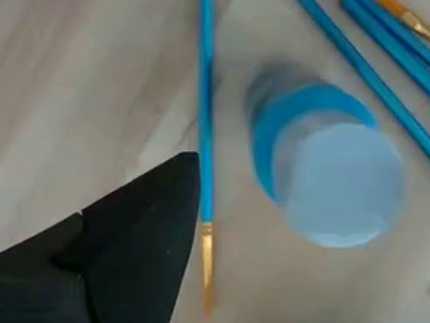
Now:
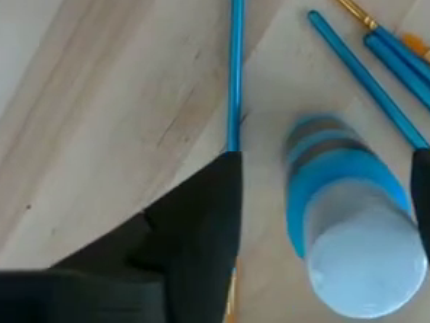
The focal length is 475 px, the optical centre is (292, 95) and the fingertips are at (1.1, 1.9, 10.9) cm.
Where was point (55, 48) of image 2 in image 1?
[11, 17]
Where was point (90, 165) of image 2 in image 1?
[54, 138]
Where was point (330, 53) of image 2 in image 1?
[304, 15]
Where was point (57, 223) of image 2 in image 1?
[21, 198]
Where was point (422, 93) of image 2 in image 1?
[399, 56]
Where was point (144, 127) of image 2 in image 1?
[110, 98]
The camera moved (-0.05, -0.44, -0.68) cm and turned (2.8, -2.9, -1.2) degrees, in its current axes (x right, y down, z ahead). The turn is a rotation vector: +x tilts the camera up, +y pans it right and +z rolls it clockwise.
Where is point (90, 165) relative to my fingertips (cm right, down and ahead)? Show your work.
Match in image 1: (54, 138)
Lens distortion: small
Without the rotation = (54, 138) rotated by (-2.8, 2.9, 1.2) degrees = (81, 156)
Shift in x = 81 - 90 = -9 px, too small to triangulate
Estimated depth ≈ 19.3 cm
Right of the camera = (x - centre x) · depth / focal length = (90 - 292) · 19.3 / 475 = -8.2 cm
Down from the camera = (y - centre y) · depth / focal length = (165 - 95) · 19.3 / 475 = 2.8 cm
Offset = (right, down, depth) - fingertips = (-8.2, 2.8, 19.3) - (1.1, 1.9, 10.9) = (-9.3, 0.9, 8.4) cm
Would the fingertips close on that exact spot? no
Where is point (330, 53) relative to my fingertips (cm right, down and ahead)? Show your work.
Match in image 1: (304, 15)
Lens distortion: small, but there's too little parallax to triangulate reliably
Estimated depth ≈ 19.6 cm
Right of the camera = (x - centre x) · depth / focal length = (330 - 292) · 19.6 / 475 = 1.6 cm
Down from the camera = (y - centre y) · depth / focal length = (53 - 95) · 19.6 / 475 = -1.7 cm
Offset = (right, down, depth) - fingertips = (1.6, -1.7, 19.6) - (1.1, 1.9, 10.9) = (0.5, -3.6, 8.7) cm
Would the fingertips close on that exact spot? no
